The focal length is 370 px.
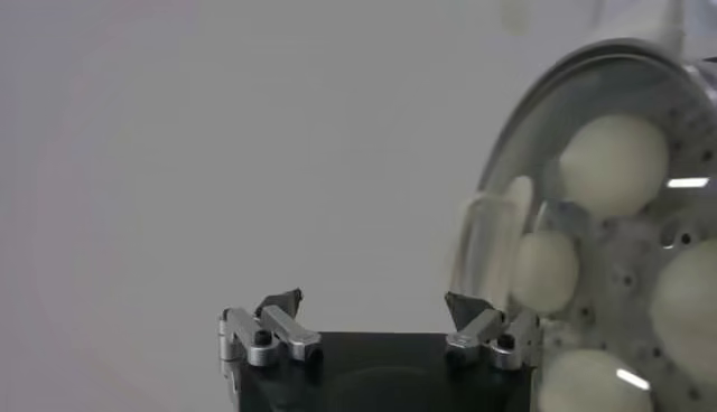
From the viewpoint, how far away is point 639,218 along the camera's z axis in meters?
0.27

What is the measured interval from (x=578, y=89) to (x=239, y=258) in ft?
1.57

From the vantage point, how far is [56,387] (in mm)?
553

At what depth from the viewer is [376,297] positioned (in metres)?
0.57

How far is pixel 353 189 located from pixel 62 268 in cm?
45.2

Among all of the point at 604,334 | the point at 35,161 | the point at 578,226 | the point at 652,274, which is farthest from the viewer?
the point at 35,161

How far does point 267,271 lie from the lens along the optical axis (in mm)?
563

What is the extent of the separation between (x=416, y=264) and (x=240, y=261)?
27.0 cm

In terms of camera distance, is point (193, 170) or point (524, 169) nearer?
point (524, 169)

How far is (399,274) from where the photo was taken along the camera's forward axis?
571mm

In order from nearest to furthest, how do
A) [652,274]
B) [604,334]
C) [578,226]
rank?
[652,274] < [604,334] < [578,226]

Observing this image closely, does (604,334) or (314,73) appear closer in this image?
(604,334)

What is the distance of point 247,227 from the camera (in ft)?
1.83

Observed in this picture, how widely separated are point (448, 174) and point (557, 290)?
0.28 m

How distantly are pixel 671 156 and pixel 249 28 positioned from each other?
0.53 meters

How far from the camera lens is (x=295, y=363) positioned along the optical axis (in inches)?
5.68

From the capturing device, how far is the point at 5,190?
1.759 feet

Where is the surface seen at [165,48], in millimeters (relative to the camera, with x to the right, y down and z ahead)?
(-288, -234, 540)

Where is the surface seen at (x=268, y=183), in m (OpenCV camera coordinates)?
(-0.139, -0.036, 0.557)

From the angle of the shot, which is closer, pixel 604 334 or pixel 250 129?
pixel 604 334

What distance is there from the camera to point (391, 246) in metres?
0.57

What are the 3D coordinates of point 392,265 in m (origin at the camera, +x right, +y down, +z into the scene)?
(0.050, 0.090, 0.570)

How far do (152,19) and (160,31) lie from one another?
0.069 feet
